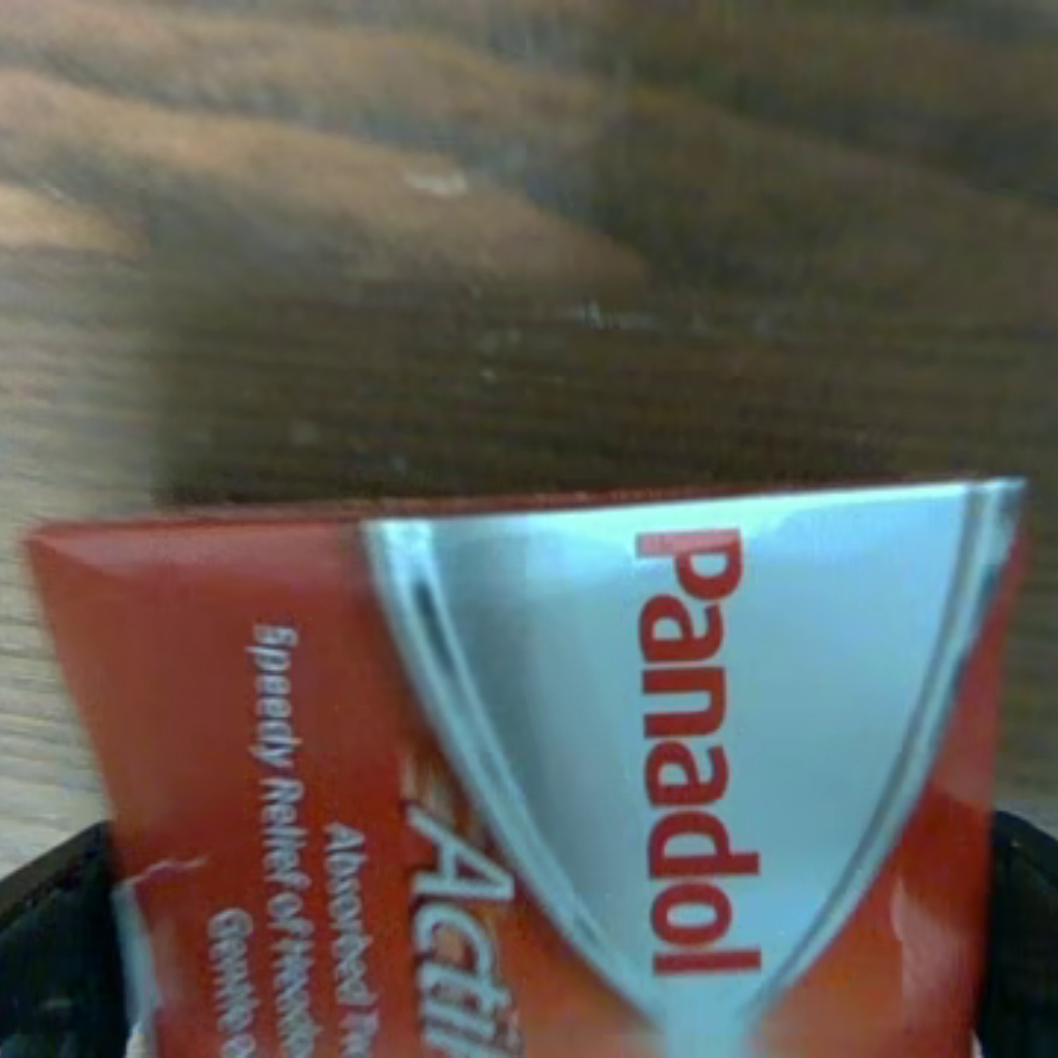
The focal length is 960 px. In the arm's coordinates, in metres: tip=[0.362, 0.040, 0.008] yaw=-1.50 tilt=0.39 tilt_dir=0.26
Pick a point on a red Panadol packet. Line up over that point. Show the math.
Red Panadol packet: pixel (548, 750)
Spot straight below the gripper: (524, 868)
Gap right in the image ≈ 0.003 m
Gap up in the image ≈ 0.018 m
Image right, in the arm's axes = (cos(yaw), sin(yaw)) = (cos(-1.50), sin(-1.50)) = (0.071, -0.997)
Image up, in the arm's axes = (-sin(yaw), cos(yaw)) = (0.997, 0.071)
Move = gap right * image right + gap up * image up = 0.003 * (0.071, -0.997) + 0.018 * (0.997, 0.071) = (0.018, -0.002) m
Target = tip + move = (0.362, 0.040) + (0.018, -0.002) = (0.380, 0.038) m
Distance to move = sqrt(0.018^2 + (-0.002)^2) = 0.018 m
Lined up to begin with (within 0.02 m)? 0.018 < 0.02, so yes
